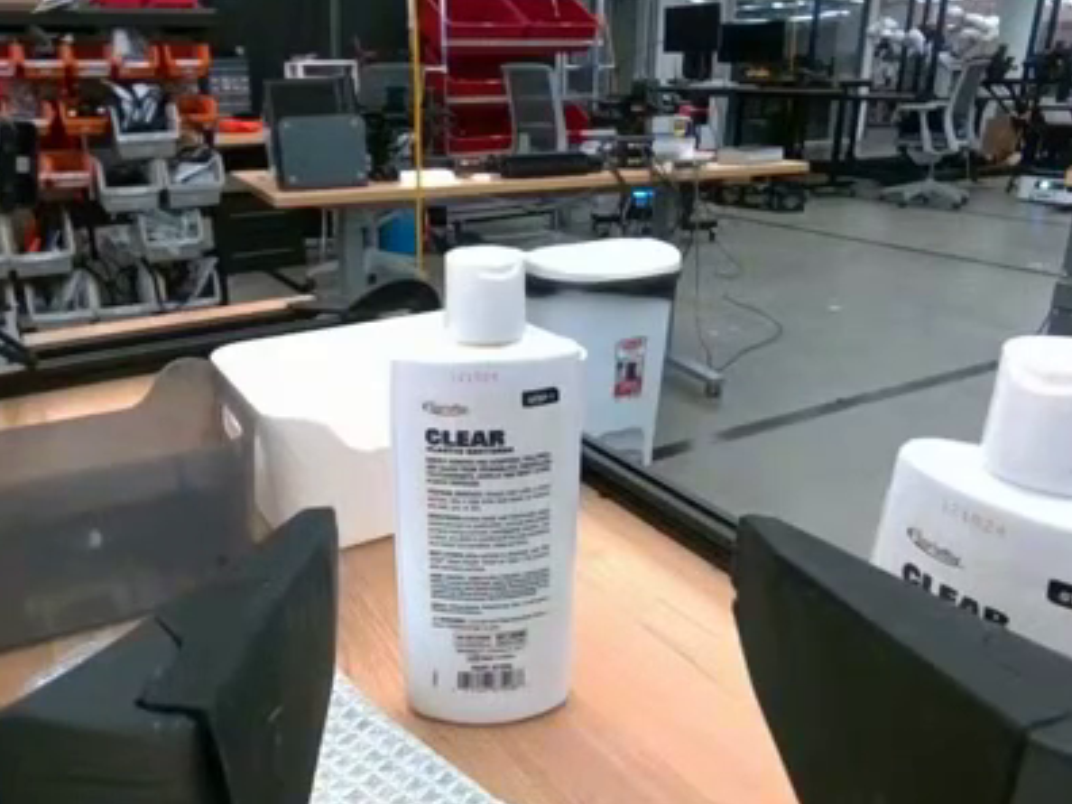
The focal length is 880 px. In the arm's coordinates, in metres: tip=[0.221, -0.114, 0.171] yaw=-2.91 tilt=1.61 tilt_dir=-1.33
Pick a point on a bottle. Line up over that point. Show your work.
Bottle: pixel (1019, 531)
Going straight down, the gripper lands: below the picture
Gap right in the picture ≈ 0.106 m
Gap up in the picture ≈ 0.067 m
Picture right, in the arm's axes = (cos(yaw), sin(yaw)) = (cos(-2.91), sin(-2.91)) = (-0.973, -0.230)
Picture up, in the arm's axes = (-sin(yaw), cos(yaw)) = (0.230, -0.973)
Move = gap right × picture right + gap up × picture up = 0.106 × (-0.973, -0.230) + 0.067 × (0.230, -0.973) = (-0.088, -0.090) m
Target = tip + move = (0.221, -0.114) + (-0.088, -0.090) = (0.133, -0.204) m
Length of the move = √((-0.088)² + (-0.090)²) = 0.126 m
Lined up before the move (within 0.02 m)? 0.126 ≥ 0.02, so no
